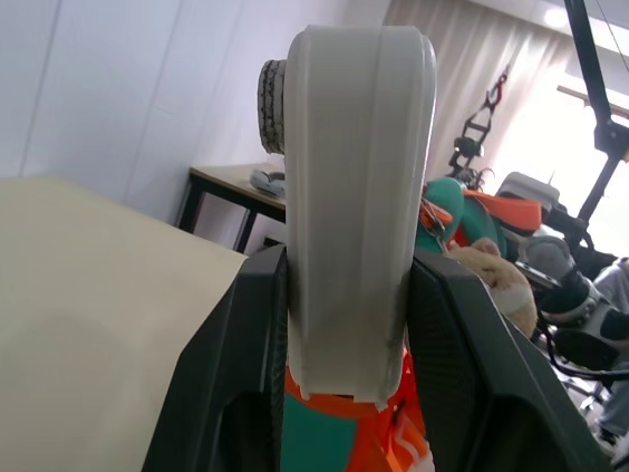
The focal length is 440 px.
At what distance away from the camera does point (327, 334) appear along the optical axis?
0.096 metres

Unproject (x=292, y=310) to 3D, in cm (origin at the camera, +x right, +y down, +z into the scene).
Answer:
(-0.5, 1.6, 9.5)

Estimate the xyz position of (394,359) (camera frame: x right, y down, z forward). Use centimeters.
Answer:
(1.8, 2.8, 9.9)

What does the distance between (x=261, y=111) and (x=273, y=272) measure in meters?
0.036

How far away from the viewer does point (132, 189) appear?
1.009 m

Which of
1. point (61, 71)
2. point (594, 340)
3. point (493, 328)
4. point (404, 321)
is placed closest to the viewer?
point (493, 328)

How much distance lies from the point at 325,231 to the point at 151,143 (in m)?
1.027

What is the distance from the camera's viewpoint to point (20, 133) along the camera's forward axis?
695 mm

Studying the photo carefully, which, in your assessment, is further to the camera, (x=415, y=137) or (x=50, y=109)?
(x=50, y=109)

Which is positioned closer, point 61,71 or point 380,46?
point 380,46

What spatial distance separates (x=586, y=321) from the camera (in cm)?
44.7

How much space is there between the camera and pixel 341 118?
0.081 m

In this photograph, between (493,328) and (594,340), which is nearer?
(493,328)

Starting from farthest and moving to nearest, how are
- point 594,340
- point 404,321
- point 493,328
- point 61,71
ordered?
1. point 61,71
2. point 594,340
3. point 404,321
4. point 493,328

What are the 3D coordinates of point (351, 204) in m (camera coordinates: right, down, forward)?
(0.007, -0.006, 0.084)

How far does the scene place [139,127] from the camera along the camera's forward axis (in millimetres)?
955

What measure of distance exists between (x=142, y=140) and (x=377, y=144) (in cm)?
100.3

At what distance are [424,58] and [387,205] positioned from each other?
0.028m

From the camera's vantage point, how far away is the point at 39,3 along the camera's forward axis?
62.9 centimetres

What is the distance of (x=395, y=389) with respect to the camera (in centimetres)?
10.3

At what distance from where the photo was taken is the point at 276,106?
3.55 inches

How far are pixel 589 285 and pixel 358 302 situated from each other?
45.1 centimetres
